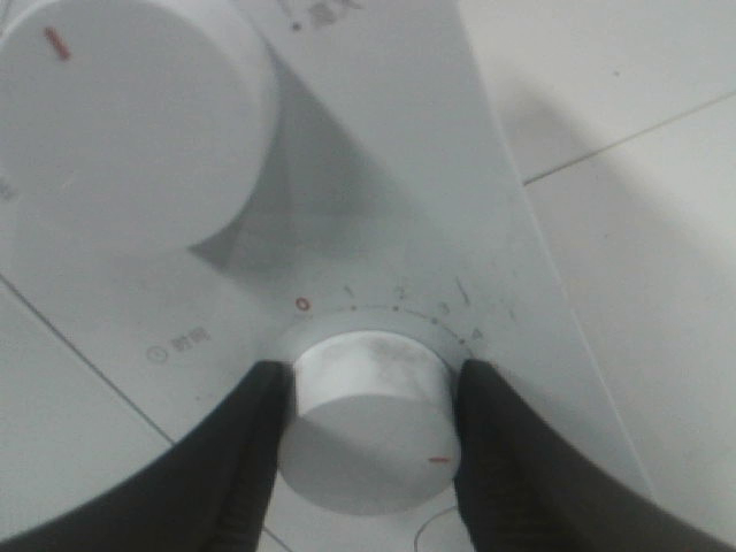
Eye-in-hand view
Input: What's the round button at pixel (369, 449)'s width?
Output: 1 inch
